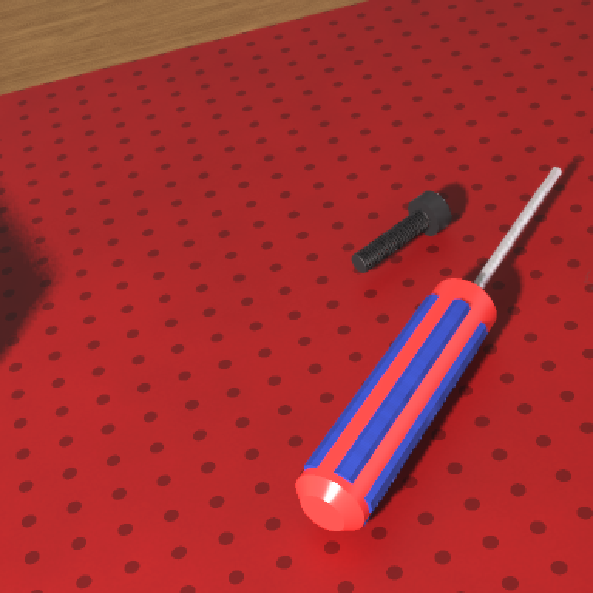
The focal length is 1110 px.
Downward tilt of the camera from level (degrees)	41
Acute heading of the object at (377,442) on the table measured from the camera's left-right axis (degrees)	58
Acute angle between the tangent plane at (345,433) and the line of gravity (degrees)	83
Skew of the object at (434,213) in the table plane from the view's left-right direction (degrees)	42
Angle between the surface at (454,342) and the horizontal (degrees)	54
